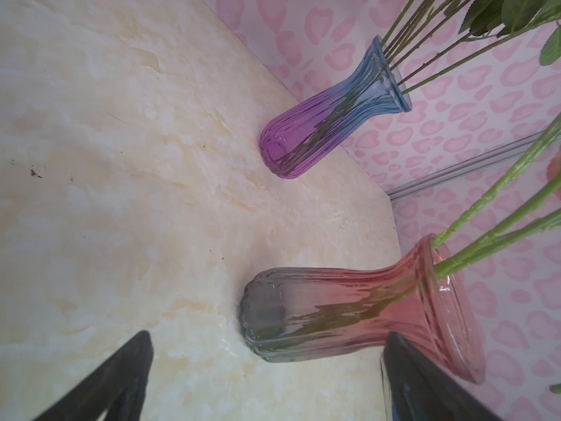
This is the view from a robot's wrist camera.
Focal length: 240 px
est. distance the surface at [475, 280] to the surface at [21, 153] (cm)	96.3
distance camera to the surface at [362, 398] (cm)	42.3
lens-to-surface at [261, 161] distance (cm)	41.5
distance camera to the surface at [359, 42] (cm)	53.0
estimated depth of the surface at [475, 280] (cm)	71.0
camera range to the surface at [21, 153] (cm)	18.3
